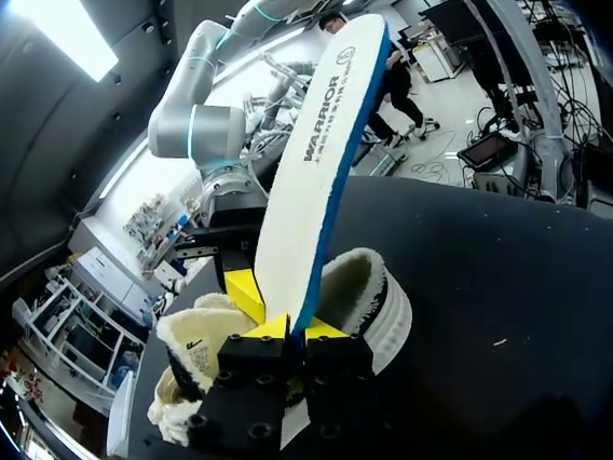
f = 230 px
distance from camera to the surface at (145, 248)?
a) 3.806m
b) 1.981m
a
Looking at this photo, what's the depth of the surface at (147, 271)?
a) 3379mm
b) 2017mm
a
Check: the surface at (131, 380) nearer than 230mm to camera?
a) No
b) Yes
a
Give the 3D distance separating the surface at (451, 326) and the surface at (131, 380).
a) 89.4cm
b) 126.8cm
a
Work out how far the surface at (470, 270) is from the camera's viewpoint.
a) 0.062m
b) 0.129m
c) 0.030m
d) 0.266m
b
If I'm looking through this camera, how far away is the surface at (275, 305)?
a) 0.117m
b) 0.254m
a
